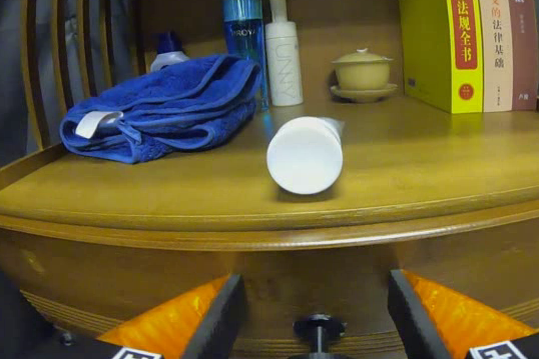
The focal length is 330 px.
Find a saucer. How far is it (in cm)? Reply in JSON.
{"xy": [364, 95], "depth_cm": 40.0}
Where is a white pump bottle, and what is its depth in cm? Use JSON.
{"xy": [280, 30], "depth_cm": 40.4}
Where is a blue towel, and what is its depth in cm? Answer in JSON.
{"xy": [185, 103], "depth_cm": 24.4}
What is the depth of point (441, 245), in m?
0.136
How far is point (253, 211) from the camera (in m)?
0.153
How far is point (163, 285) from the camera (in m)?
0.144
